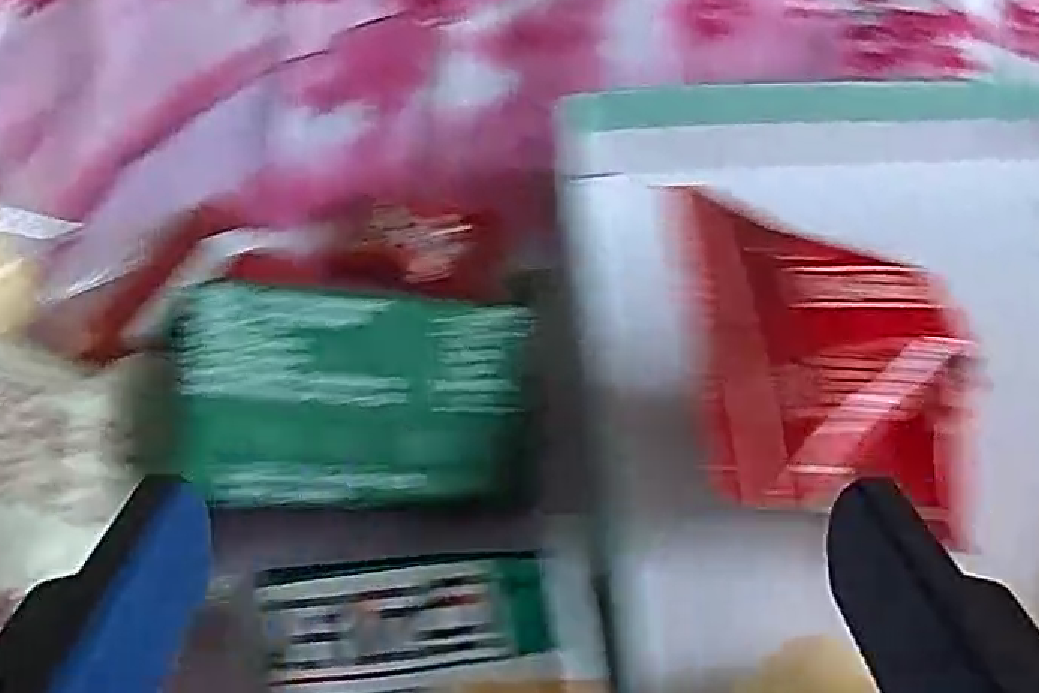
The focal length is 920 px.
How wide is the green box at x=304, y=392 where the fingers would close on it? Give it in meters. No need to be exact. 0.04 m
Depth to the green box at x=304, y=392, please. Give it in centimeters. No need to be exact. 17 cm
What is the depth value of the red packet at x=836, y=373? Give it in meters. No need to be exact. 0.16 m
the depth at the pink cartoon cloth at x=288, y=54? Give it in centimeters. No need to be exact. 27 cm
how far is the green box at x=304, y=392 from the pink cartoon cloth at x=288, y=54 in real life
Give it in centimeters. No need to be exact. 13 cm
